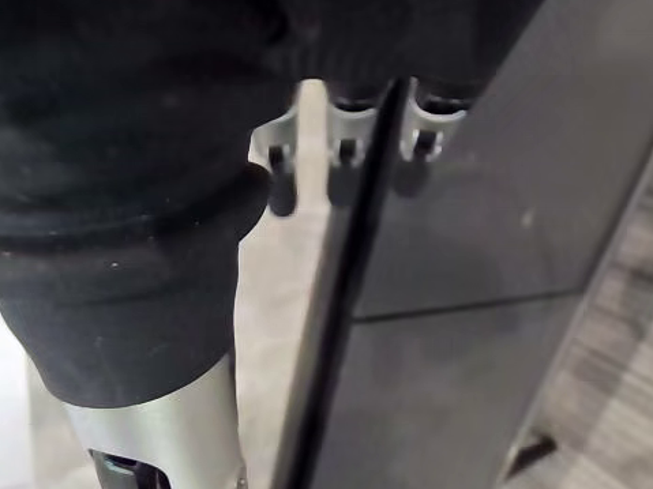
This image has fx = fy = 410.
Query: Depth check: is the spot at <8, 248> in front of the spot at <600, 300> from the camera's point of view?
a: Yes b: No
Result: a
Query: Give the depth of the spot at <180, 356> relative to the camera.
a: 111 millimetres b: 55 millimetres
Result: a
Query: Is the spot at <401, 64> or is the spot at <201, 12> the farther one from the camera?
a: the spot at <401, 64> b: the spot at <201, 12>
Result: a
